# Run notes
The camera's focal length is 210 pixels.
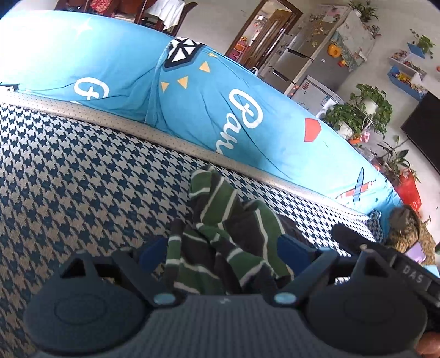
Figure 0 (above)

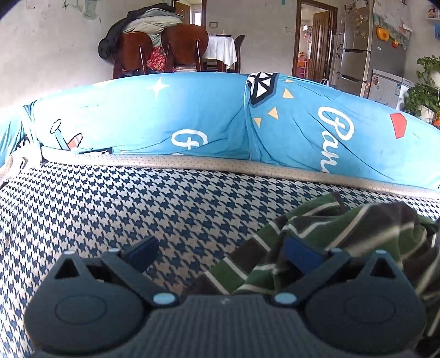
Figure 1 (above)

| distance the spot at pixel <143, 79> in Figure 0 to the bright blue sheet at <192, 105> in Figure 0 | 10.4 centimetres |
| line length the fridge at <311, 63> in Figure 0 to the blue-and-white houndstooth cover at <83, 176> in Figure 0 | 237.7 centimetres |
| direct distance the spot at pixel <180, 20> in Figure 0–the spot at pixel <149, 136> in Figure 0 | 183.5 centimetres |
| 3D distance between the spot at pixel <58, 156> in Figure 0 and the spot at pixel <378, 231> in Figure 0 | 98.1 centimetres |
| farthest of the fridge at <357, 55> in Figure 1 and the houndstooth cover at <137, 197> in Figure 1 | The fridge |
